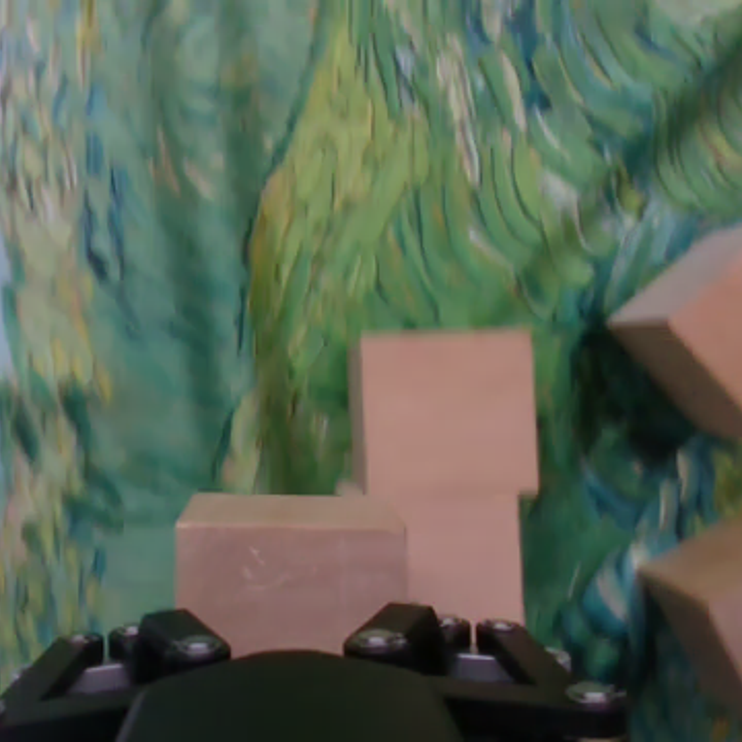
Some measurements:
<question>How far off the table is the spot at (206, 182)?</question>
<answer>0.0 centimeters</answer>
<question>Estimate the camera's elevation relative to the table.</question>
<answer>37.6 centimeters</answer>
